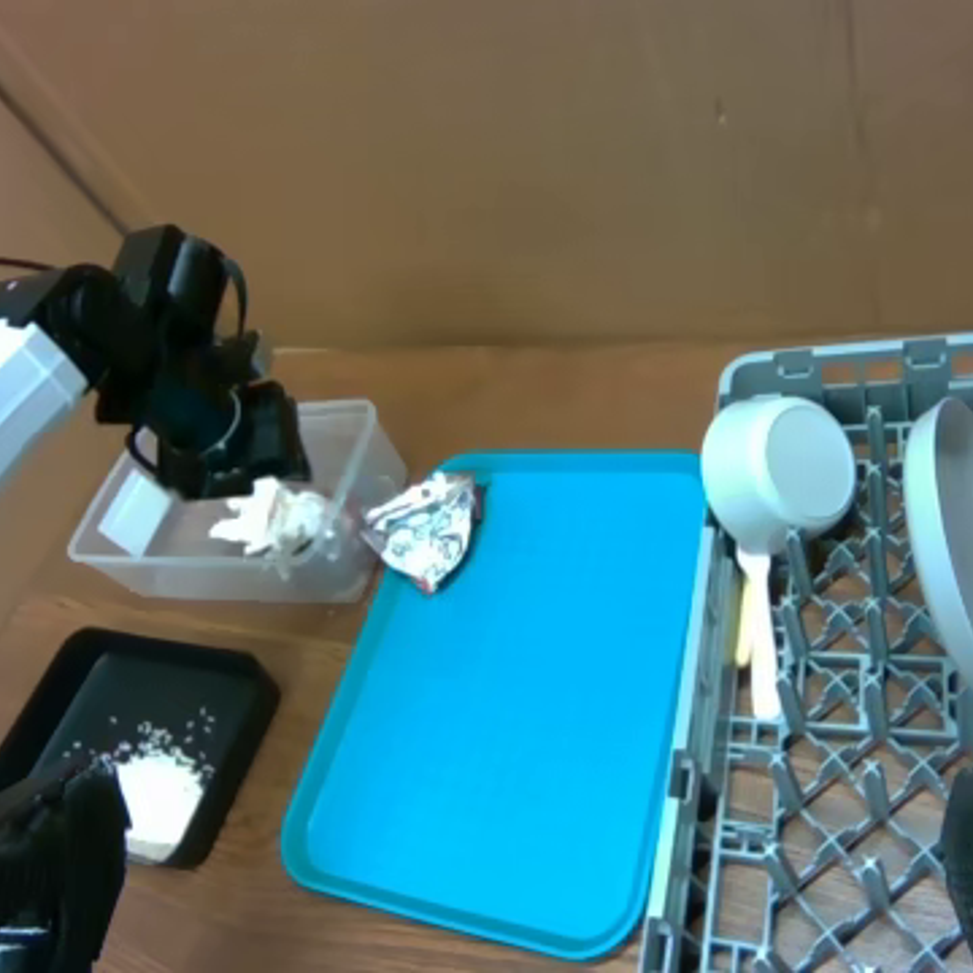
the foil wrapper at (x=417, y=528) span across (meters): 0.107
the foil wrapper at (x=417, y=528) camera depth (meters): 0.808
